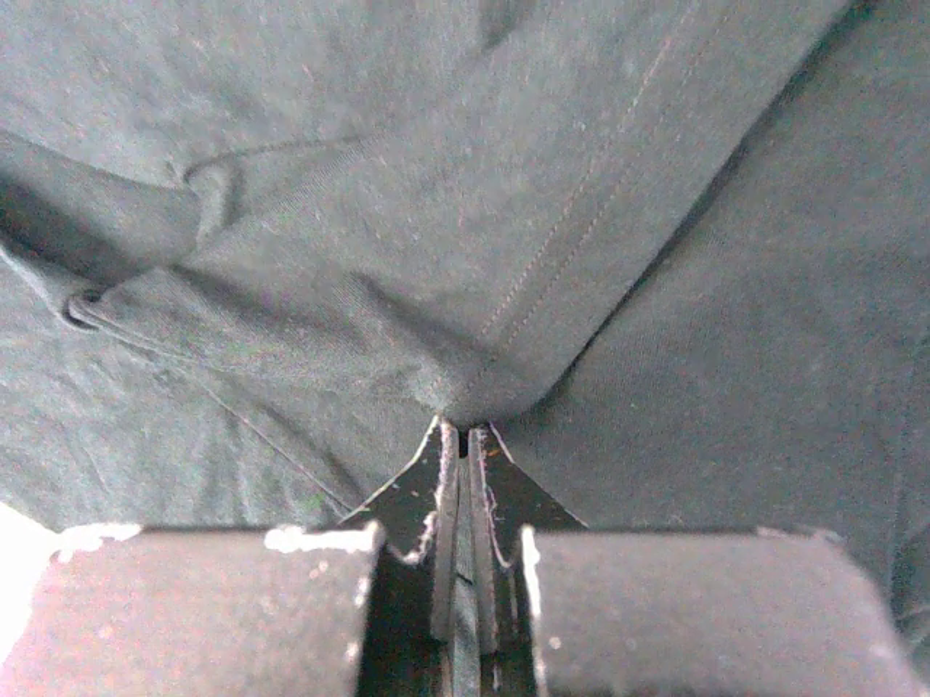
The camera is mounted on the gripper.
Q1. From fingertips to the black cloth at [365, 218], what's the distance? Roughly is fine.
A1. 0.06 metres.

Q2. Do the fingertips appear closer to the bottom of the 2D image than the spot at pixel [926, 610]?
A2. No.

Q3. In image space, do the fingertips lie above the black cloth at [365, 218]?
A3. No.

